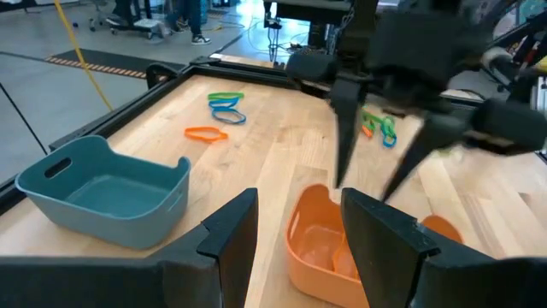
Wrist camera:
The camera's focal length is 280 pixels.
Operator: how far from the orange basket @ 323,274 are the gripper tips right now
I need it in mm. Return JSON.
Robot: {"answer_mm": 132}
Operator: The turquoise basket @ 107,193: nearer than 400 millimeters to the end effector's fingertips? Return JSON.
Robot: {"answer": true}
